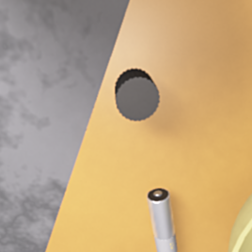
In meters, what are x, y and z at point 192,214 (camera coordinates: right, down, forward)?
(0.045, 0.059, 0.176)

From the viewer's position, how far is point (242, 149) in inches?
6.28

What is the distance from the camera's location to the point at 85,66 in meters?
0.14

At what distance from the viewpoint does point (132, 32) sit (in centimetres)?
13.3

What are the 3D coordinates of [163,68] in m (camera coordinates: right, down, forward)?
(0.018, -0.027, 0.140)

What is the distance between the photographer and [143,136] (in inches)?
6.01

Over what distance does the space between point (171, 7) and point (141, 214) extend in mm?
118

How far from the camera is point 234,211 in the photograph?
17.7cm

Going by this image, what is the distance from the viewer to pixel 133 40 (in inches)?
5.30

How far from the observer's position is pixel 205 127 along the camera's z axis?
0.15 m

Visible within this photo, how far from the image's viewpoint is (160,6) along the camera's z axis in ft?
0.43
